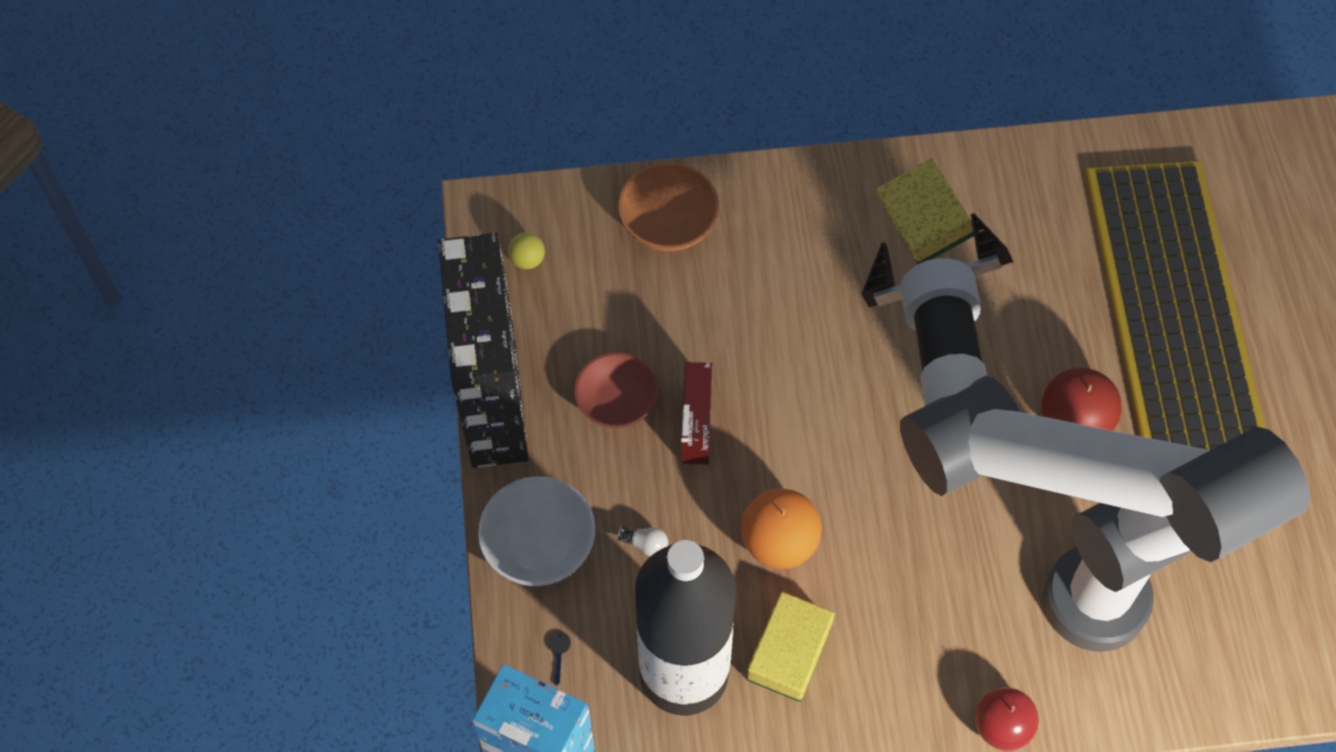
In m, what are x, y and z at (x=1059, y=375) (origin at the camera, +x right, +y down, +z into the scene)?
(0.403, 0.000, 1.908)

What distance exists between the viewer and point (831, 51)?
3250 mm

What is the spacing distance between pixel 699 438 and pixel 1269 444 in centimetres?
60.1

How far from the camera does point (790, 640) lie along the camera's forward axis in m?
1.803

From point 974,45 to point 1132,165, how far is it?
1229 millimetres

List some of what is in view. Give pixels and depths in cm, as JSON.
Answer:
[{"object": "bowl", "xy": [616, 390], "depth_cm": 196.1}, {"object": "key", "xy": [558, 650], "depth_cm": 183.3}]

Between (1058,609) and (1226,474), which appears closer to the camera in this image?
(1226,474)

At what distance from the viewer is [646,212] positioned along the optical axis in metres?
2.061

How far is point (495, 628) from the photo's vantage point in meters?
1.847

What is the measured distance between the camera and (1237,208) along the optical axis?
2.064 meters

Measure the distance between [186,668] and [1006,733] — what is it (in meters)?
1.440

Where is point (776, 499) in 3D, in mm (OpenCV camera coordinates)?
(107, 122, 1832)

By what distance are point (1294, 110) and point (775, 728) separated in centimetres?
94.7

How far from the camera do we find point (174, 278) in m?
3.049

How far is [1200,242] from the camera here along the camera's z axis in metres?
2.025

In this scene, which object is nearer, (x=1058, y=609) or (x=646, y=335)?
(x=1058, y=609)

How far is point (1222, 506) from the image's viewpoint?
143.8 cm

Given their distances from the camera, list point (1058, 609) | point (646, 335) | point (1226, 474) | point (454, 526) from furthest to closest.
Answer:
point (454, 526), point (646, 335), point (1058, 609), point (1226, 474)
